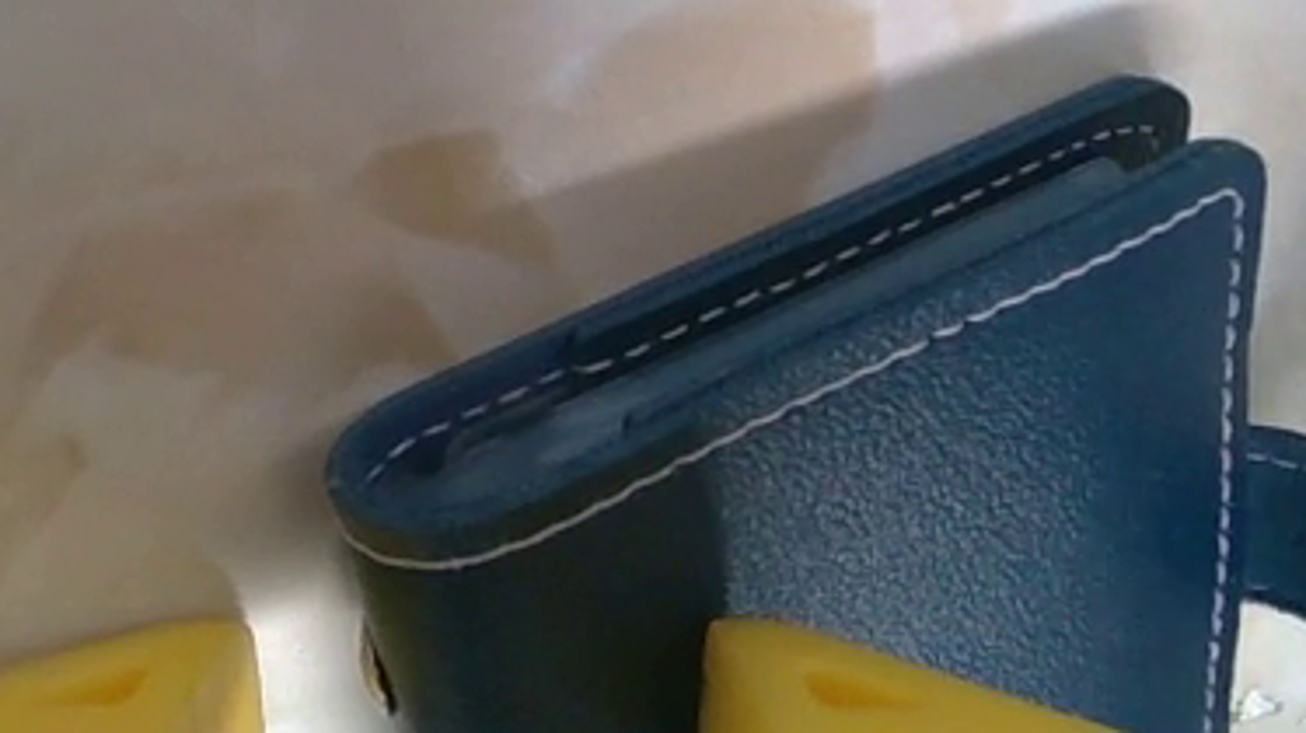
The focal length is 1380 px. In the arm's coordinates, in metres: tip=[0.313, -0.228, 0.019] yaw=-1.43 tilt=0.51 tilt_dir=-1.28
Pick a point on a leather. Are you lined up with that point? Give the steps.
Leather: at (930, 420)
Spot straight below the gripper: (474, 680)
Error right in the image ≈ 0.031 m
Error up in the image ≈ 0.016 m
Image right, in the arm's axes = (cos(yaw), sin(yaw)) = (cos(-1.43), sin(-1.43)) = (0.140, -0.990)
Image up, in the arm's axes = (-sin(yaw), cos(yaw)) = (0.990, 0.140)
Move = error right × image right + error up × image up = 0.031 × (0.140, -0.990) + 0.016 × (0.990, 0.140) = (0.020, -0.028) m
New position = tip + move = (0.313, -0.228) + (0.020, -0.028) = (0.333, -0.256) m
Distance to move = √(0.020² + (-0.028)²) = 0.034 m
Lined up (within 0.02 m)? 0.034 ≥ 0.02, so no
